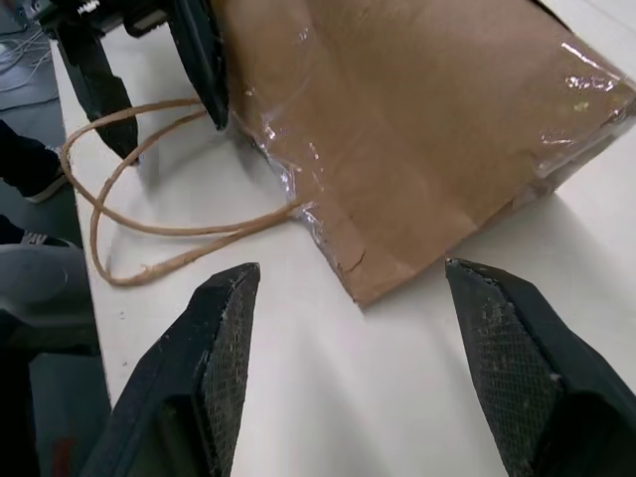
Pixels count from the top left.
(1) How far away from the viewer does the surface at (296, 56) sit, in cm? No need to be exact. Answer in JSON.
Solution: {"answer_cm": 18}
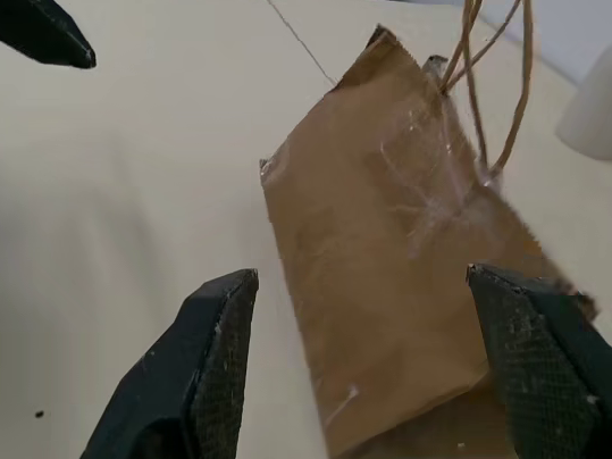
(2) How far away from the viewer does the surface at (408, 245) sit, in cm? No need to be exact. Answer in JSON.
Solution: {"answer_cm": 20}
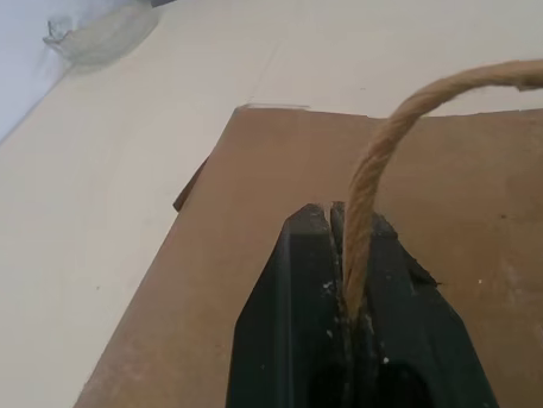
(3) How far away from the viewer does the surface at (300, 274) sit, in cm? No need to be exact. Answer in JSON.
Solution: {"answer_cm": 7}
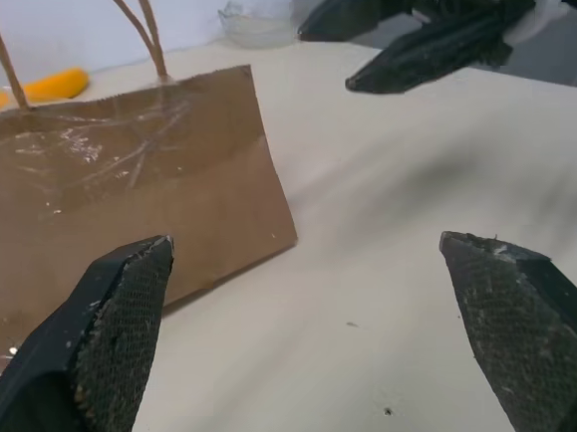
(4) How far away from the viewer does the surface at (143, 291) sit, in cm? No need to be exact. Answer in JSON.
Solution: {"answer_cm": 8}
